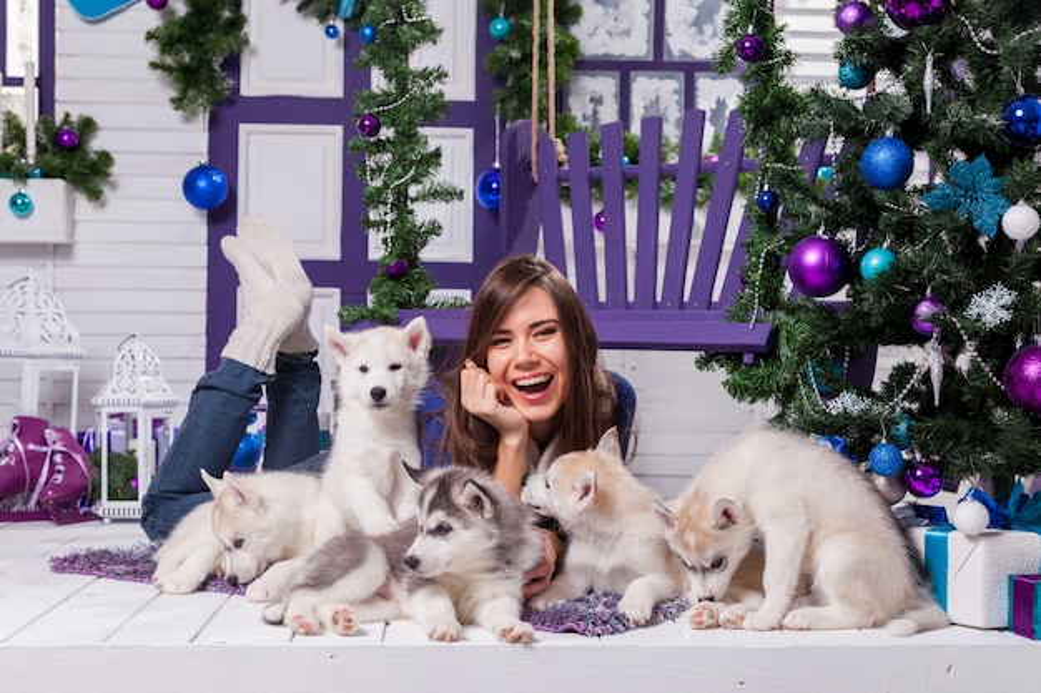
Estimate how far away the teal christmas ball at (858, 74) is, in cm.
270.3
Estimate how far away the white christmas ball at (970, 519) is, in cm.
220.7
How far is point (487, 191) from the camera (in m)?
6.043
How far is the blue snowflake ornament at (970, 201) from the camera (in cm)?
242.2
